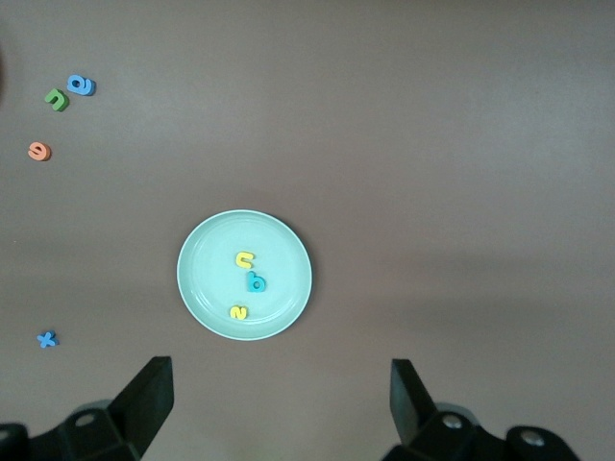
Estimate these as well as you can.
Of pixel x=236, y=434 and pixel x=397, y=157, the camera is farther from pixel x=236, y=434.
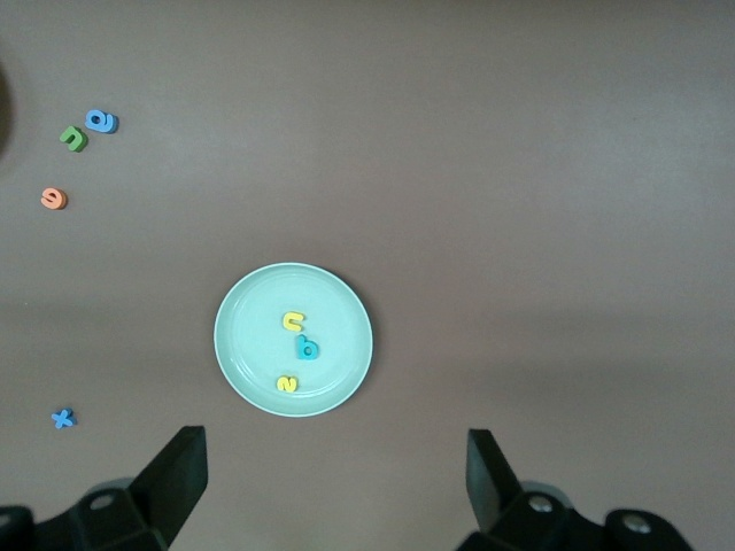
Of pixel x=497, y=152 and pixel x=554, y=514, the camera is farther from pixel x=497, y=152.
